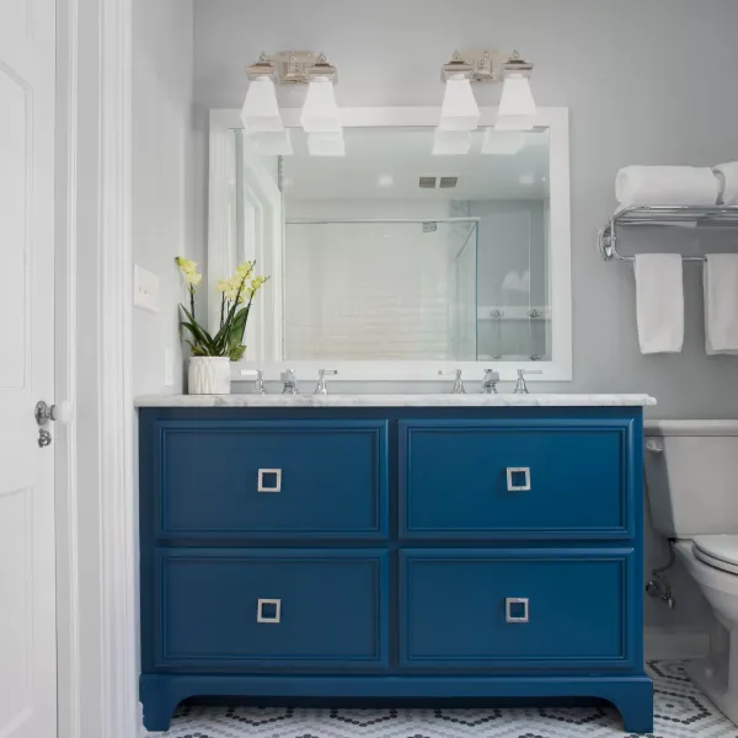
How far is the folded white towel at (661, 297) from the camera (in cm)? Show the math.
Opposite edges: (657, 253), (661, 353)
Actual span ≈ 31.9 cm
Span in the image = √((661 − 657)² + (353 − 253)²) = 100 px
Focal length ≈ 710 px
Distance = focal length × actual span / span in the image = 710 × 31.9 / 100 = 226.5 cm
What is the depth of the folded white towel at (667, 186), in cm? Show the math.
Opposite edges: (614, 186), (720, 186)
Actual span ≈ 32.1 cm
Span in the image = 720 − 614 = 106 px
Distance = focal length × actual span / span in the image = 710 × 32.1 / 106 = 215.0 cm
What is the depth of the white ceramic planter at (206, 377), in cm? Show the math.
Opposite edges: (187, 375), (230, 375)
Actual span ≈ 13.0 cm
Span in the image = 230 − 187 = 43 px
Distance = focal length × actual span / span in the image = 710 × 13.0 / 43 = 214.7 cm
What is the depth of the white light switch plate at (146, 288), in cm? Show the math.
Opposite edges: (146, 269), (146, 309)
Actual span ≈ 10.5 cm
Span in the image = 309 − 269 = 40 px
Distance = focal length × actual span / span in the image = 710 × 10.5 / 40 = 186.4 cm
